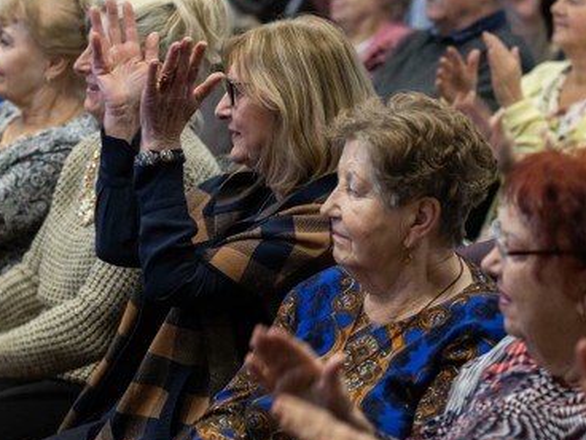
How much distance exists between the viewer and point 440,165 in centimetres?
480

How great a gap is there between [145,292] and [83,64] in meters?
1.20

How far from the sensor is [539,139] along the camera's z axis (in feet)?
26.1

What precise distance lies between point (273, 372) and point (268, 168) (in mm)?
1727

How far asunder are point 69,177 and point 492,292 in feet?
5.90

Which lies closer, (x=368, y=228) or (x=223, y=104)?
(x=368, y=228)

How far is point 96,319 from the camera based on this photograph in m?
6.02

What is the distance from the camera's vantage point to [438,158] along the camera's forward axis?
4.79 metres

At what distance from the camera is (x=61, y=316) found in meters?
6.04

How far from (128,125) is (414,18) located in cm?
663

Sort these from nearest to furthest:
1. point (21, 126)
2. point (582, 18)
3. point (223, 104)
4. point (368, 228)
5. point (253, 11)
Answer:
point (368, 228) → point (223, 104) → point (21, 126) → point (582, 18) → point (253, 11)

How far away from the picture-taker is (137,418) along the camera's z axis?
215 inches

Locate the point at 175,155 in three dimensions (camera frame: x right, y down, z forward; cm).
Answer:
(-22, -12, 536)

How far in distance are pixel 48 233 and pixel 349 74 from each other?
1148 mm

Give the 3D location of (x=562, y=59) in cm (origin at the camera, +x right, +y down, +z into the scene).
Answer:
(99, -59, 1031)

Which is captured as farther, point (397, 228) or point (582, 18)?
point (582, 18)

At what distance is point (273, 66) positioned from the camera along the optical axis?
5.45m

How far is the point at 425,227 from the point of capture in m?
4.81

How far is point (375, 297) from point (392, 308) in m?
0.07

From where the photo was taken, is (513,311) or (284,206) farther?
(284,206)

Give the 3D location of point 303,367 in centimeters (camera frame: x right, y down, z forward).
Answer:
(1, 20, 379)

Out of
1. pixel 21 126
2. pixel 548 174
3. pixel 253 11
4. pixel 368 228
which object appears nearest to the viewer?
pixel 548 174

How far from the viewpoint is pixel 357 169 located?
15.8 feet
